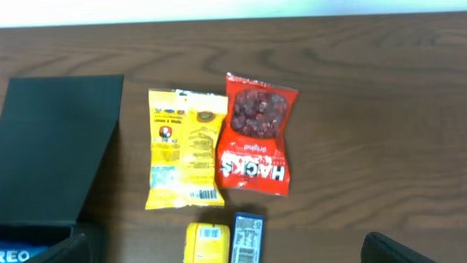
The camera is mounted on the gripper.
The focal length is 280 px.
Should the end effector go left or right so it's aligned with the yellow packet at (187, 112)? left
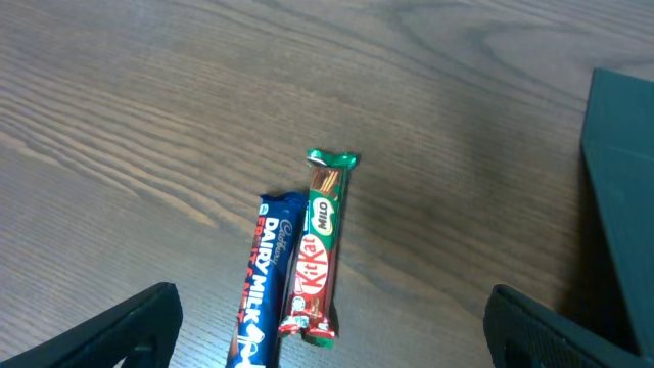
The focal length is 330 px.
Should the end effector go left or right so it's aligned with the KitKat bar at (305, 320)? left
